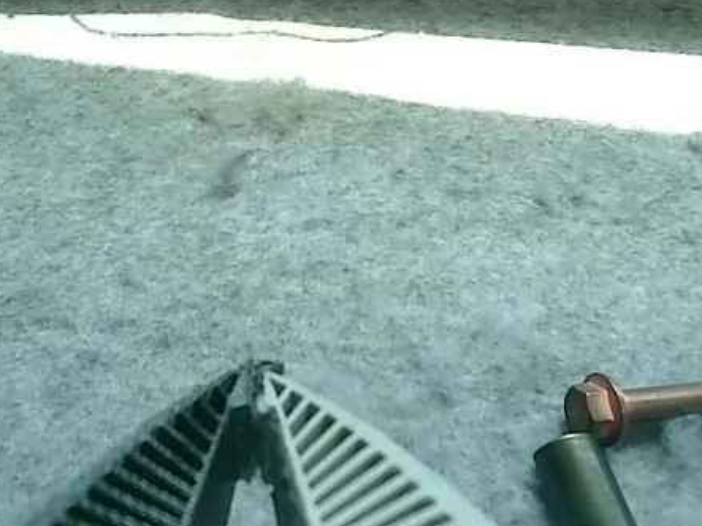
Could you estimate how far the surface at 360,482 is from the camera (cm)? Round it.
10
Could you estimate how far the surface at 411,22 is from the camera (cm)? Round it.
36
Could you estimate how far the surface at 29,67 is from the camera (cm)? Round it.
32
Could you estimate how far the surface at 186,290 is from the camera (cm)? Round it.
24
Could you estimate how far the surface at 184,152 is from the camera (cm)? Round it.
29
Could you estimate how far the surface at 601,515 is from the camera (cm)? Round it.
19
